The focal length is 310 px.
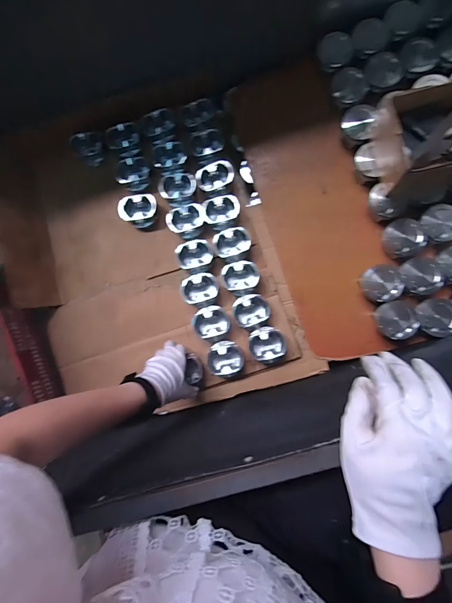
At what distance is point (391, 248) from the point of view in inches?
24.80

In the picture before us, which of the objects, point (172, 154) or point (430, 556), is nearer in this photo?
point (430, 556)

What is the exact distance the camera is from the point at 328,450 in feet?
0.969

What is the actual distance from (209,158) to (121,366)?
0.512 meters

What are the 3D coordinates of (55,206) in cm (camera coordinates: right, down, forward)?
(-42.5, -23.6, 75.9)

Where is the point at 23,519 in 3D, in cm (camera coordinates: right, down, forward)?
(-11.4, 12.2, 17.1)

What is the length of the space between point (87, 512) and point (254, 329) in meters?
0.427

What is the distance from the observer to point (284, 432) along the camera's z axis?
36.5 centimetres

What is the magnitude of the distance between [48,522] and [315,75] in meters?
0.855

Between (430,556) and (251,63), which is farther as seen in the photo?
(251,63)

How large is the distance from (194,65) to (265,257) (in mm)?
455

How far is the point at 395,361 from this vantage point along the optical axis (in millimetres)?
317

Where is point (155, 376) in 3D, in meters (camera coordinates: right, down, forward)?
(-0.121, 0.130, 0.527)

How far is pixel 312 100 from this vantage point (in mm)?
701

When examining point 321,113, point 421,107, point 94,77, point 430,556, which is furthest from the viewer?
point 321,113

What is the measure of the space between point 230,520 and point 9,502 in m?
0.248

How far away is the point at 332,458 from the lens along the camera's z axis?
0.291 m

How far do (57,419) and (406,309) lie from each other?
61.6 cm

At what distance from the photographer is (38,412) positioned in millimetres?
325

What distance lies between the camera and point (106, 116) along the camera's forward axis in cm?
71.6

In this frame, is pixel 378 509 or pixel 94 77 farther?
pixel 94 77

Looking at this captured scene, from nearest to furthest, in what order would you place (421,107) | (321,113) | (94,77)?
(421,107) → (94,77) → (321,113)

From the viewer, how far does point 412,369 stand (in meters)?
0.305
